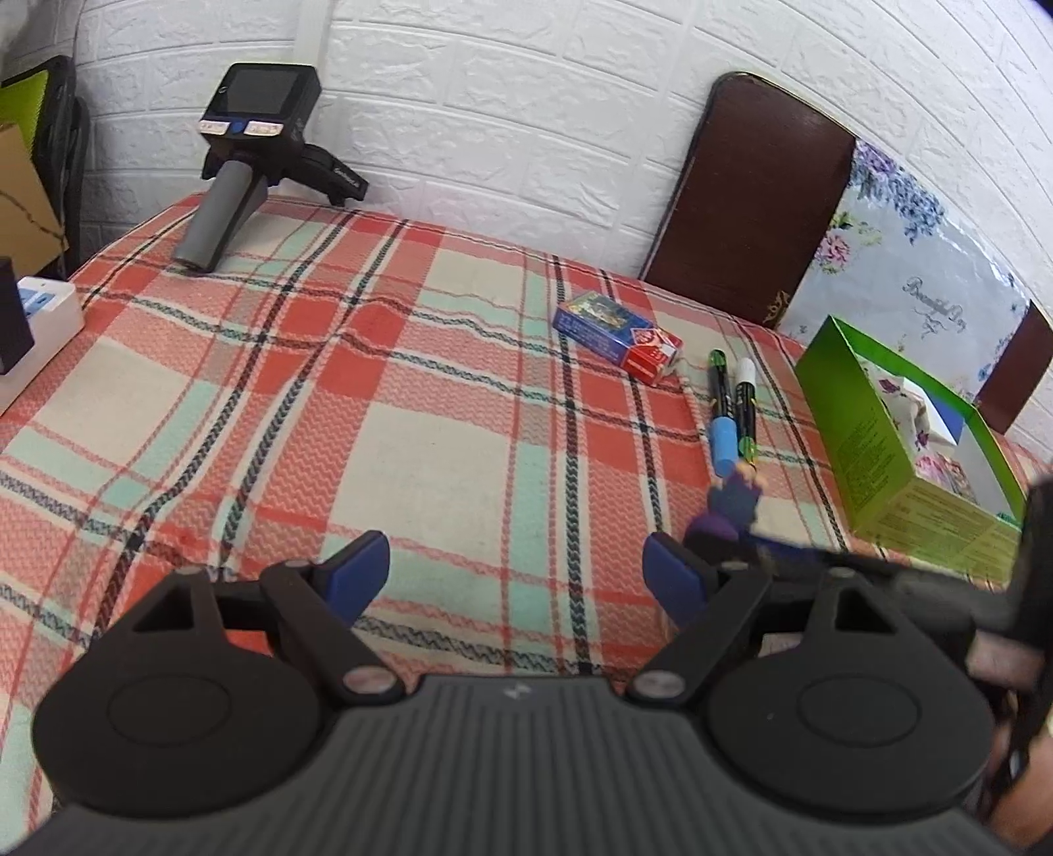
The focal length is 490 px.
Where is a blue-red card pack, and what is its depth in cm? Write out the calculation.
Pixel: (626, 340)
Endpoints: (562, 303), (671, 366)
Size in the image = √((671 - 562)² + (366 - 303)²) = 126 px
Real size ≈ 9.0 cm
Distance from the camera = focal length × real size / size in the image = 490 × 9.0 / 126 = 35.0 cm
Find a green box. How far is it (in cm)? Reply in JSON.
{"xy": [897, 509], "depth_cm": 24.8}
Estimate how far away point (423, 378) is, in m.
0.269
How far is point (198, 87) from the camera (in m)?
0.341
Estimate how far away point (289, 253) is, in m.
0.330
